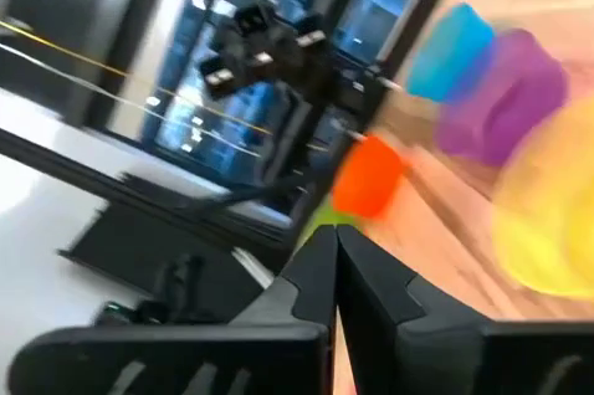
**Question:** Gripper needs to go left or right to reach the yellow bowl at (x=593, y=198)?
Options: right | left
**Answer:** right

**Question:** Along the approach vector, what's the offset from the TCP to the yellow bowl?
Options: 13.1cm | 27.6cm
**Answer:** 13.1cm

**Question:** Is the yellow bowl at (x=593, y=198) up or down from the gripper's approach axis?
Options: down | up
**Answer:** down

